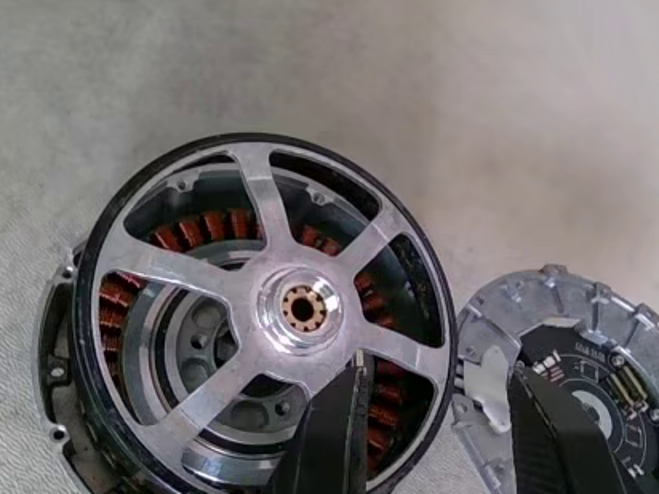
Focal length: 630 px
> Report the depth value at the surface at (183, 365).
11.5 cm.
> The surface at (328, 53) and the surface at (336, 298): which of them is farther from the lens?
The surface at (328, 53).
> the depth at the surface at (272, 75)?
20.1 cm.
> does the camera sit more than 5 cm from the surface at (323, 472)
Yes.
